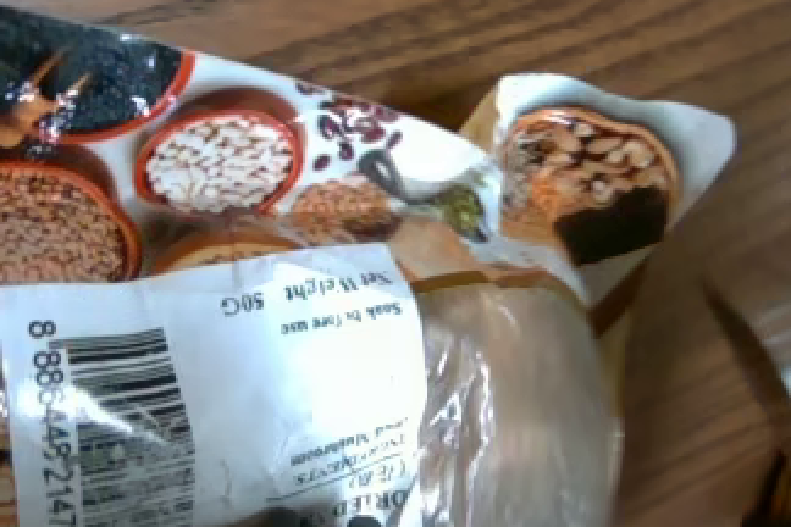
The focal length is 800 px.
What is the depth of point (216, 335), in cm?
9.4
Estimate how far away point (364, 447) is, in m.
0.100
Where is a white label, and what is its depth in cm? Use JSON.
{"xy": [218, 384], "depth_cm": 9.2}
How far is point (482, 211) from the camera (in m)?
0.126
